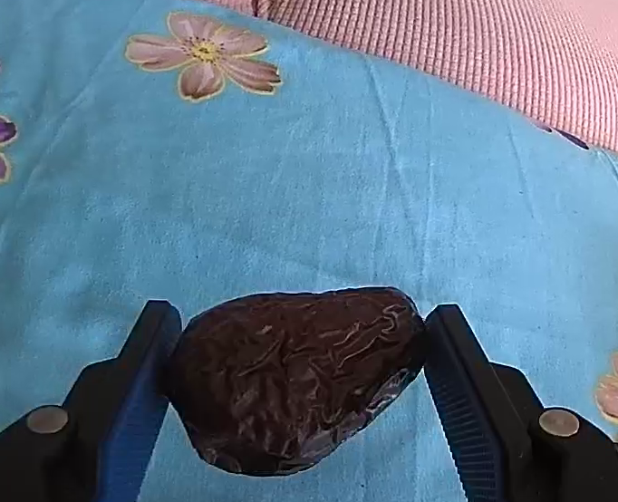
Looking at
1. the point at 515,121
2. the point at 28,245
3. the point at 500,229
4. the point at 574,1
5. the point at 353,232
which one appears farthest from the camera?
the point at 574,1

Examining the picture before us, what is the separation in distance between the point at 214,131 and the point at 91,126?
6.0cm

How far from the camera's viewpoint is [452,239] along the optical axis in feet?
0.892

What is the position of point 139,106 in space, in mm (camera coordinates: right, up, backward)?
(-84, 70, -259)

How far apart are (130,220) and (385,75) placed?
0.639 feet

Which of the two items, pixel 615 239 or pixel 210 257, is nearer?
pixel 210 257

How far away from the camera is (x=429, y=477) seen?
195mm

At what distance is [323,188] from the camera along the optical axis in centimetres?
26.6

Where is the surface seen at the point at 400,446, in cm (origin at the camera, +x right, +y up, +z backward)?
(3.5, -7.5, -20.1)

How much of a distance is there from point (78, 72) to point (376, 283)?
182 millimetres

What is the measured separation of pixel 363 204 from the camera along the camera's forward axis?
0.267 metres

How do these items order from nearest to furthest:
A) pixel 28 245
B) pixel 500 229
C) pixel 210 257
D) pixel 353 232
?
pixel 28 245 < pixel 210 257 < pixel 353 232 < pixel 500 229

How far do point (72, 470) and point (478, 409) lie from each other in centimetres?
6.4

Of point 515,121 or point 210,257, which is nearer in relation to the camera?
point 210,257

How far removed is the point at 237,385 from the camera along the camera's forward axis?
0.101 m

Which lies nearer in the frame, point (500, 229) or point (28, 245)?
point (28, 245)

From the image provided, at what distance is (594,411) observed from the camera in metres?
0.234

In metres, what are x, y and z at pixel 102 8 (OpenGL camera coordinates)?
(-0.125, 0.143, -0.295)

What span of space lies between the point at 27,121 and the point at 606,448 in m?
0.253

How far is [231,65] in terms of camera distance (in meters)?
0.303

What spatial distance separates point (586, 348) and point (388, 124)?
165 millimetres

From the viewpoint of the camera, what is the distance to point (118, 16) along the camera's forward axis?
29.3 cm

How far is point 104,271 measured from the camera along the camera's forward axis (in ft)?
0.673
